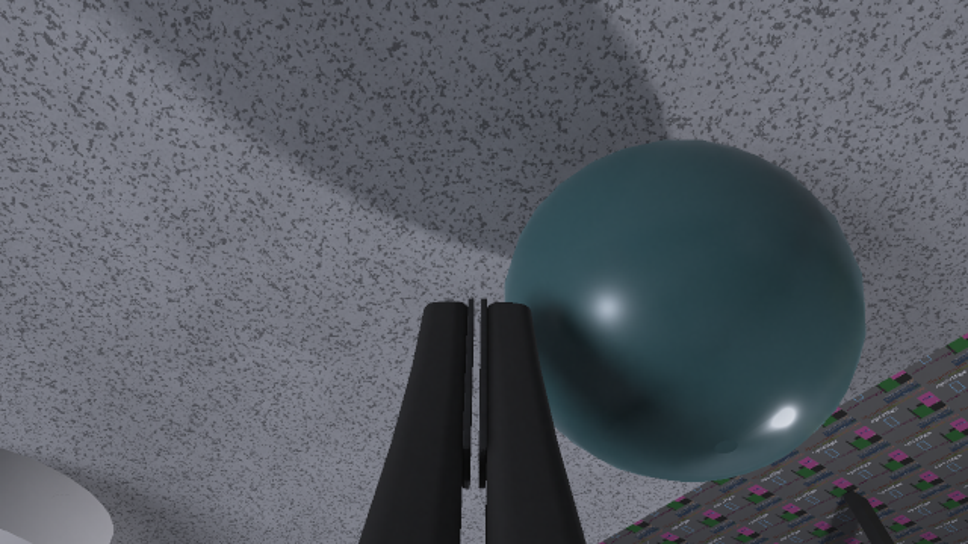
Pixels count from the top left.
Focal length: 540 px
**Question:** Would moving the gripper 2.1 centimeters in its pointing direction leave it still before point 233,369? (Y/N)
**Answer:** Y

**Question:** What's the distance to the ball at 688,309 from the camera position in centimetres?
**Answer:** Maybe 7.9 centimeters.

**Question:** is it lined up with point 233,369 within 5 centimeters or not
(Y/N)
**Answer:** N

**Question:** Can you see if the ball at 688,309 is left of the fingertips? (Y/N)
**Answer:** N

